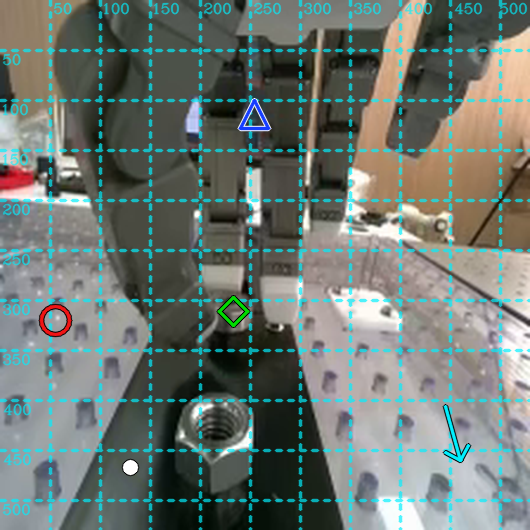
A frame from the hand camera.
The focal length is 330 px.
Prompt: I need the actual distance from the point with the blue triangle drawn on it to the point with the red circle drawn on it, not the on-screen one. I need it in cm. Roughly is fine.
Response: Roughly 90 cm.

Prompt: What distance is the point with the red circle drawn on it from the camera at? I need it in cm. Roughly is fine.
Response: It's 17 cm away.

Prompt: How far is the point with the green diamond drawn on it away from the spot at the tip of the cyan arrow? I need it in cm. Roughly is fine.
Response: Close to 10 cm.

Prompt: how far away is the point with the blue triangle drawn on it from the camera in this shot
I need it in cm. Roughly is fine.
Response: The camera is 99 cm from the point with the blue triangle drawn on it.

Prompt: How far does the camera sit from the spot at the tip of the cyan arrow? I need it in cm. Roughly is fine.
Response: 12 cm from the camera.

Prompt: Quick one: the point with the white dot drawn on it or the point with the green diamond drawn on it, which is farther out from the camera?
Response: The point with the green diamond drawn on it.

